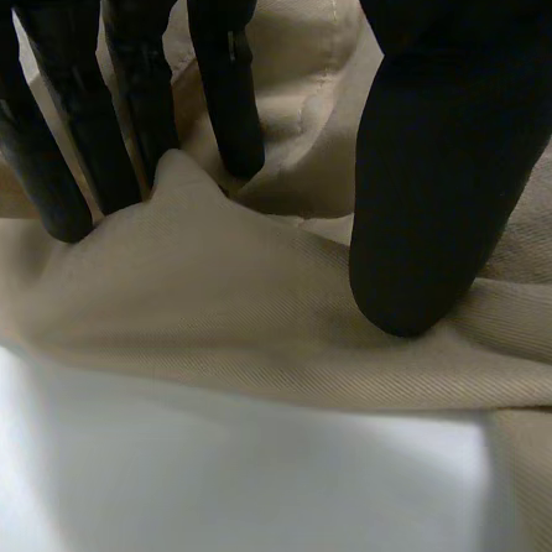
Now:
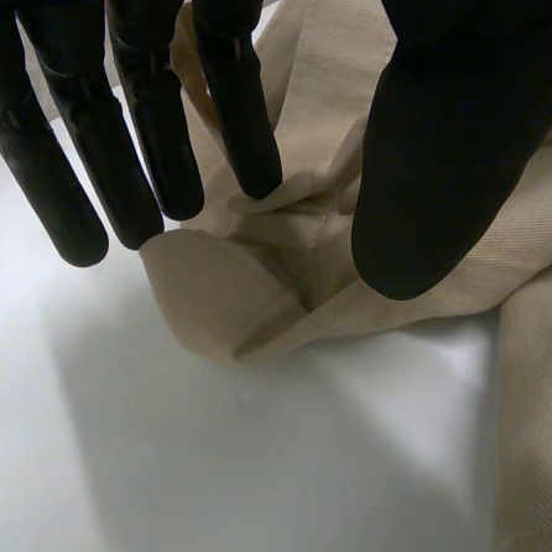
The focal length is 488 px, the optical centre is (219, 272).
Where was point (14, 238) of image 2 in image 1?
out of view
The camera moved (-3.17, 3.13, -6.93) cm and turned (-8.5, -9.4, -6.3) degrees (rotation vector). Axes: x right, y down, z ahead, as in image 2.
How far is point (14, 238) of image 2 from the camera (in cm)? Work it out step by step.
Same point in image 1: out of view, so can't triangulate
Depth ≈ 28.9 cm
